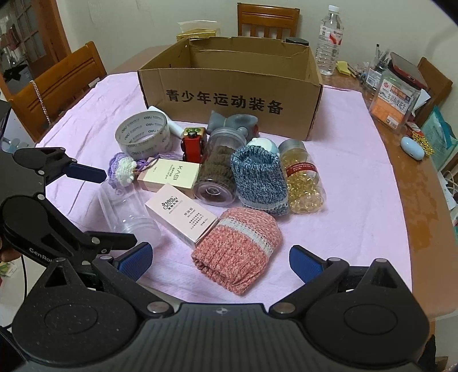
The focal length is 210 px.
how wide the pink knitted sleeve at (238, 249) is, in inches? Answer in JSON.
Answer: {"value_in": 3.5}
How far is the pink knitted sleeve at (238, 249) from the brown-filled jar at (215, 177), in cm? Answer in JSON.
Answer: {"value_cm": 8.4}
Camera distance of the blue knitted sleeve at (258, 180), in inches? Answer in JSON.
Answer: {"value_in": 8.2}
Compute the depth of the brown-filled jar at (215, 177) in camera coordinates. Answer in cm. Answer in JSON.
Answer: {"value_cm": 23.8}
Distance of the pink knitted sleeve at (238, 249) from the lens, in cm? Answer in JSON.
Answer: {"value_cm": 19.7}
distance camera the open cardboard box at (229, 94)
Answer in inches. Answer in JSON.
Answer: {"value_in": 11.5}
